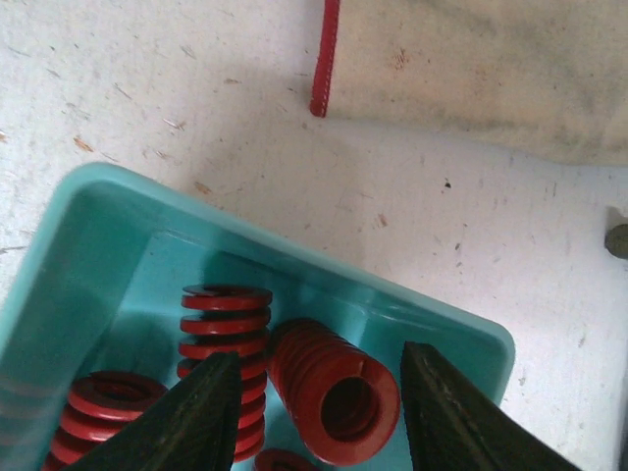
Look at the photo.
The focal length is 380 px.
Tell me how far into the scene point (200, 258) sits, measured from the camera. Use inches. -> Depth: 5.5 in.
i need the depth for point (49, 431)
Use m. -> Somewhere near 0.111 m.
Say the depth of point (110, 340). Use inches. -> Maybe 5.1 in.
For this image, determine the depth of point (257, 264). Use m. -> 0.145 m or so.
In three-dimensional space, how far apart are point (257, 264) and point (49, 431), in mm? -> approx 81 mm
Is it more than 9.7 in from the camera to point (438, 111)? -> No
